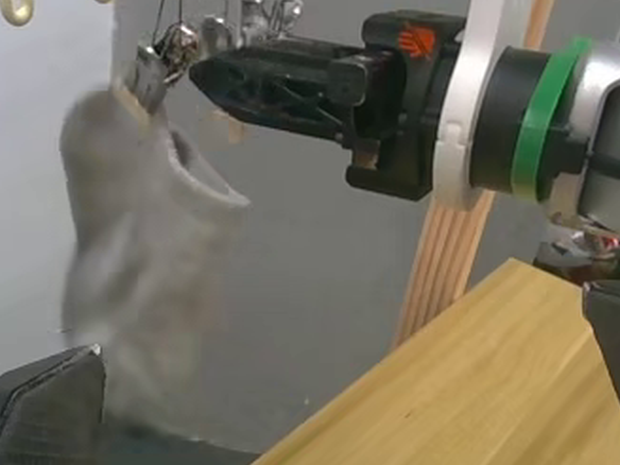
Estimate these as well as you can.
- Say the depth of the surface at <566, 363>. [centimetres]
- The depth is 57.4 cm.
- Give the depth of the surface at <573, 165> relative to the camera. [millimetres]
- That's 234 mm.
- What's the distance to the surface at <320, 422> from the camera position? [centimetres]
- Somewhere near 47.4 cm.
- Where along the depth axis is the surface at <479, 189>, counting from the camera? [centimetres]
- 25.6 cm, roughly.
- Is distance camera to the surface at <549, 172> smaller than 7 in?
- No
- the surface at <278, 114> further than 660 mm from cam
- No
